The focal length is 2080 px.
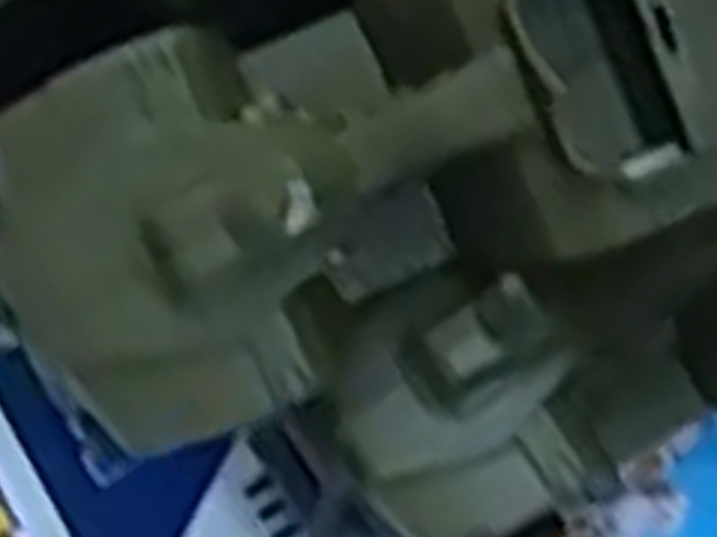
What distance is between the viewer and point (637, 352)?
515mm

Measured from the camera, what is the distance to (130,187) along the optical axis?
1.360ft

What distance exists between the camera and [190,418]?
422 mm

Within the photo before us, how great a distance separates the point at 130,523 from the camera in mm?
522

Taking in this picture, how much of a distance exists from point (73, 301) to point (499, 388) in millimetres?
104

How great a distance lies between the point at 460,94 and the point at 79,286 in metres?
0.090

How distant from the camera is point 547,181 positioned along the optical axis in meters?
0.442

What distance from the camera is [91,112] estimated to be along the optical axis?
0.415m

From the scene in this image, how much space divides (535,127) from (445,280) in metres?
0.053

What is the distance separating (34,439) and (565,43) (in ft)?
0.572

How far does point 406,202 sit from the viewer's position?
1.523ft

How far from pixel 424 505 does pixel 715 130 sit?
10.5 cm

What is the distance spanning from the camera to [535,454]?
46.5 cm

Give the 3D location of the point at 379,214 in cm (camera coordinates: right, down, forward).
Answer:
(0.5, -1.2, 46.3)

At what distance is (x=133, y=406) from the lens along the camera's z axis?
419mm

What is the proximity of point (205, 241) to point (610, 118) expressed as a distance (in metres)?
0.106

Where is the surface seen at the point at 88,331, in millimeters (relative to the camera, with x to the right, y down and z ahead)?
(-54, 13, 415)

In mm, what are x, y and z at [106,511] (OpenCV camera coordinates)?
(-63, 61, 524)
